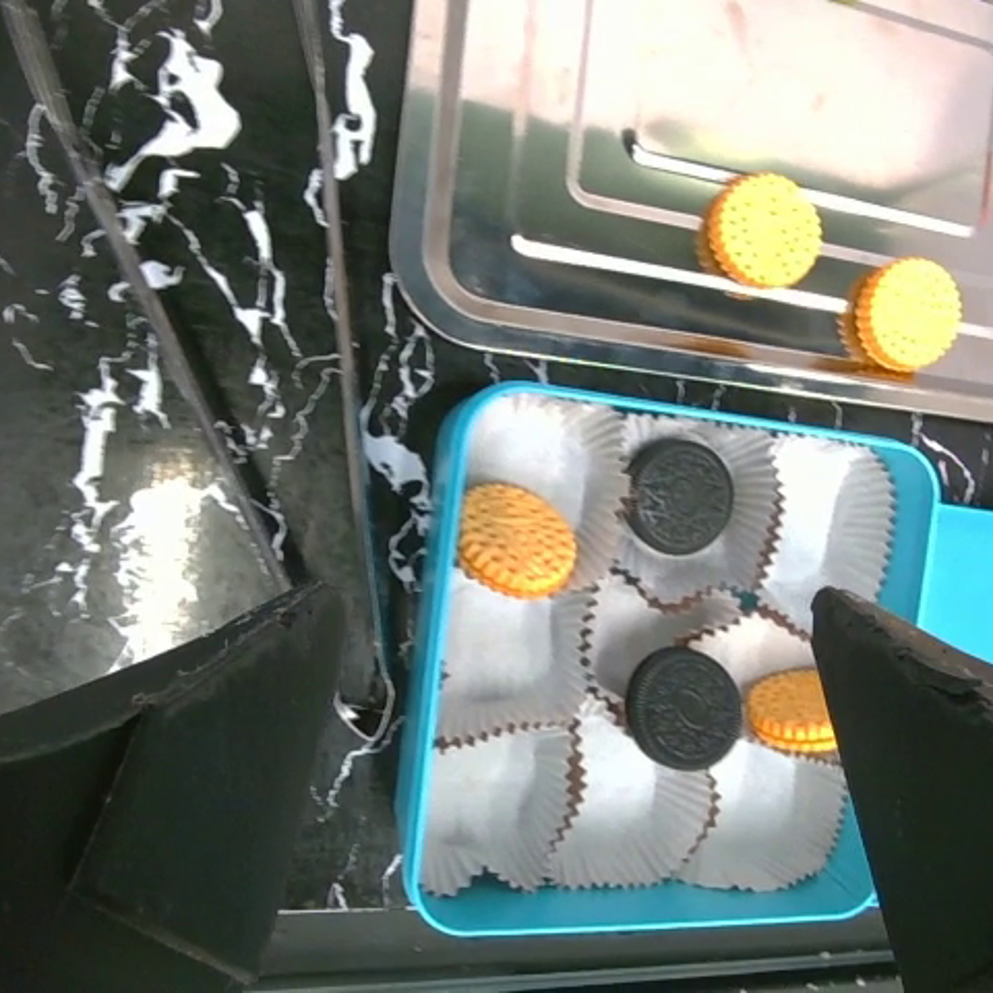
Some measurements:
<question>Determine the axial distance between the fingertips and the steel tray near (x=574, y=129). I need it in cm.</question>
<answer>Estimated 23.4 cm.</answer>
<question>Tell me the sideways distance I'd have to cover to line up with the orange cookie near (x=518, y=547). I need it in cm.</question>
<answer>From here, 2.5 cm left.</answer>
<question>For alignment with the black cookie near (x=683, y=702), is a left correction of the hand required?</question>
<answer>no</answer>
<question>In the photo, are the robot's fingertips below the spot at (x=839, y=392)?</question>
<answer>Yes.</answer>
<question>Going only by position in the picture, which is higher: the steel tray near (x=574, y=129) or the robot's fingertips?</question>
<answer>The steel tray near (x=574, y=129) is higher in the picture.</answer>
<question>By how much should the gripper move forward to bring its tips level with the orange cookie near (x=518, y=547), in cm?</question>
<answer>Around 9.2 cm forward.</answer>
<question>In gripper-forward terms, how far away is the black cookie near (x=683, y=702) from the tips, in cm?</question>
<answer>The black cookie near (x=683, y=702) is 5.8 cm ahead.</answer>
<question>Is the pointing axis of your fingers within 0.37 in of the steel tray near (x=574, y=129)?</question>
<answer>no</answer>
